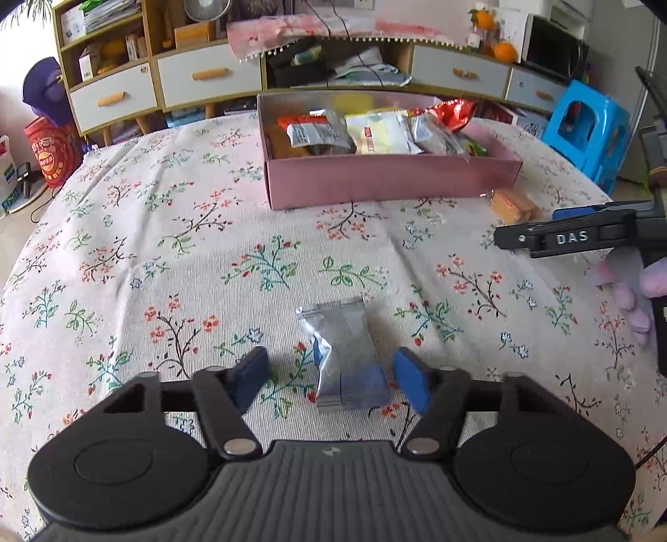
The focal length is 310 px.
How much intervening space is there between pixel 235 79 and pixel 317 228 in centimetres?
97.2

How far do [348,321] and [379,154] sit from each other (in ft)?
0.446

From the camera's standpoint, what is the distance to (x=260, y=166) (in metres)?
0.293

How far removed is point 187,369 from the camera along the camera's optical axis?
15.5 cm

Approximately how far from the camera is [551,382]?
0.150 meters

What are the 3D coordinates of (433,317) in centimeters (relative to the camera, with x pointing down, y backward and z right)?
(2.1, -17.9, 6.2)

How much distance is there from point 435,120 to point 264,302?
0.648ft

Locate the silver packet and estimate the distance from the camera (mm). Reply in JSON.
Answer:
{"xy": [342, 357], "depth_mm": 146}

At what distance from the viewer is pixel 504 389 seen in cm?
8.1

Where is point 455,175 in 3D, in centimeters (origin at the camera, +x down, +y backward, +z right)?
(-9.7, -25.1, 11.2)

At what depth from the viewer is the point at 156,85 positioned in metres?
0.794

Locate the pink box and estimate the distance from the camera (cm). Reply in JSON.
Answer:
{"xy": [388, 184], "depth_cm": 24.6}

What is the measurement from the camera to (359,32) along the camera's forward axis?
804 millimetres

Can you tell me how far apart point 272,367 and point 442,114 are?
10.51 inches

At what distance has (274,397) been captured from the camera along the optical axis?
14.7 centimetres

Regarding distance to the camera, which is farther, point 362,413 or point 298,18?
point 298,18

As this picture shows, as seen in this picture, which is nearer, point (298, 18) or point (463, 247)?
point (463, 247)

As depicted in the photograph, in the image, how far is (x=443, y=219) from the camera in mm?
247

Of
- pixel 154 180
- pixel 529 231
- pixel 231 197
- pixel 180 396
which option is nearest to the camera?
pixel 180 396
